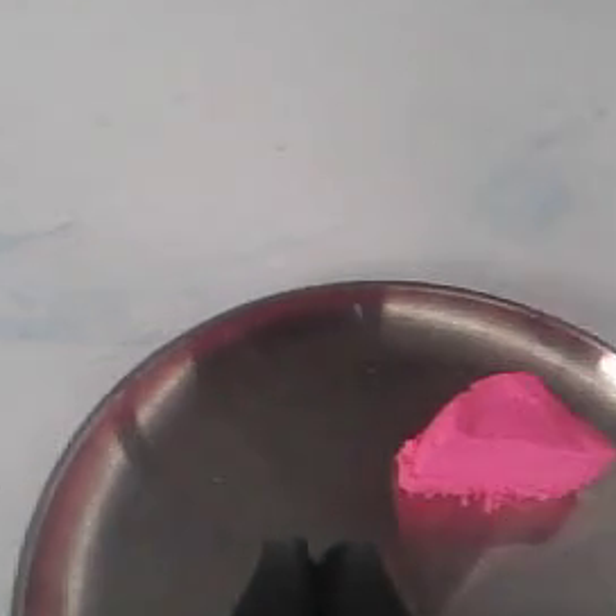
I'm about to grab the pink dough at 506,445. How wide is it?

I'd estimate 0.047 metres.

